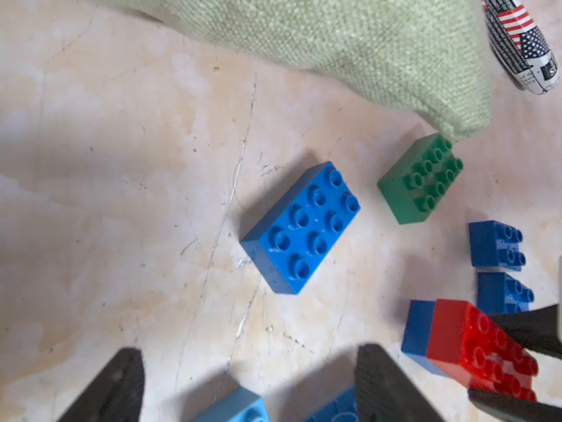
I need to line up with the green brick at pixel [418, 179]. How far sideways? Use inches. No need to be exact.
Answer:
Estimate: 4 in to the right.
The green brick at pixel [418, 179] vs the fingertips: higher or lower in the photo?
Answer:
The green brick at pixel [418, 179] is higher in the photo.
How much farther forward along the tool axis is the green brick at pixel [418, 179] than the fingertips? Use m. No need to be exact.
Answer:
About 0.14 m.
